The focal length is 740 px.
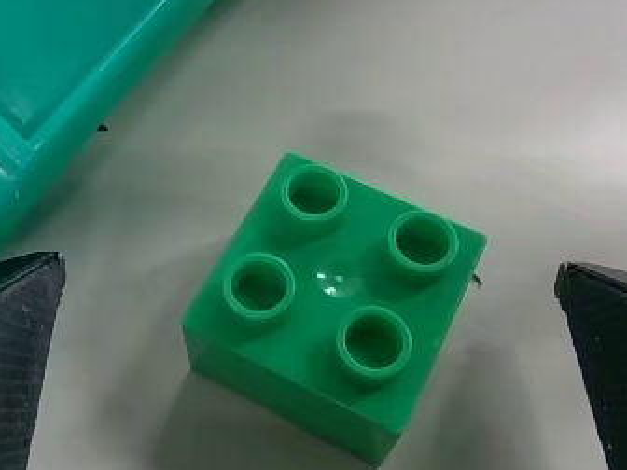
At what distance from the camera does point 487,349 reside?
11.6 centimetres

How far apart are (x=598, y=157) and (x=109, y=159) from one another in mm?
88

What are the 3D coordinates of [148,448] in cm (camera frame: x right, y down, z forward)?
(-2.5, 3.2, 10.8)

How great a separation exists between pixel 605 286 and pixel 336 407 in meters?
0.037

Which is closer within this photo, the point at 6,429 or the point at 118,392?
the point at 6,429

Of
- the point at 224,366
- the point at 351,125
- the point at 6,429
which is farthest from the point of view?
the point at 351,125

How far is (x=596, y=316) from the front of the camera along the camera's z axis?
0.096 m

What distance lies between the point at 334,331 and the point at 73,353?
0.045 meters

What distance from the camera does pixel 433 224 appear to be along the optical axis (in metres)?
0.103

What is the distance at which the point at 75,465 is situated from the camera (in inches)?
4.16

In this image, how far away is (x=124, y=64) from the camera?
106 mm

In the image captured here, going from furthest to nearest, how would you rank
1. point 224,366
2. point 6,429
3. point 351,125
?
point 351,125, point 224,366, point 6,429

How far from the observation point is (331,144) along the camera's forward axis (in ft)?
0.442

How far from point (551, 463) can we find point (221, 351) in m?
0.050

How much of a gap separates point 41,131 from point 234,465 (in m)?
0.055

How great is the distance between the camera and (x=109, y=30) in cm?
10.4

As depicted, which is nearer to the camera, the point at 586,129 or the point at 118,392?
the point at 118,392

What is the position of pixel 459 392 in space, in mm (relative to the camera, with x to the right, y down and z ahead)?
(22, 24, 113)

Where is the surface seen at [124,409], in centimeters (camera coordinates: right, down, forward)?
(-2.9, 2.7, 11.0)

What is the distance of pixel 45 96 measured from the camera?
9.8cm

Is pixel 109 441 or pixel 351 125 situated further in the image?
pixel 351 125

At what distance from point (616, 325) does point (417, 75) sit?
70 millimetres

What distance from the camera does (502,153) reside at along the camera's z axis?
13.5 cm
